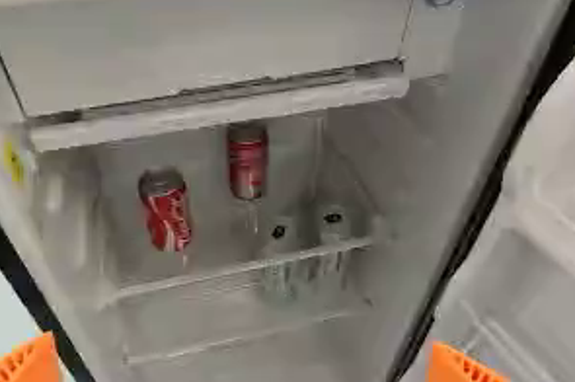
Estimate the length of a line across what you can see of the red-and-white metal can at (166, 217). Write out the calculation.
Real span ≈ 10.6 cm
Endpoints: (160, 170), (171, 250)
Span in pixels = sqrt((171 - 160)^2 + (250 - 170)^2) = 81 px
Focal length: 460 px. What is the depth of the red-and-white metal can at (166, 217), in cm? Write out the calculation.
Depth = focal length * real span / span in pixels = 460 * 10.6 / 81 = 60.2 cm
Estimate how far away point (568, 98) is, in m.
0.284
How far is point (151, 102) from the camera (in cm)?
40.1
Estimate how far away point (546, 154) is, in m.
0.308
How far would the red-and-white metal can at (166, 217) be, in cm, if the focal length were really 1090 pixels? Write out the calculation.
Depth = focal length * real span / span in pixels = 1090 * 10.6 / 81 = 142.6 cm
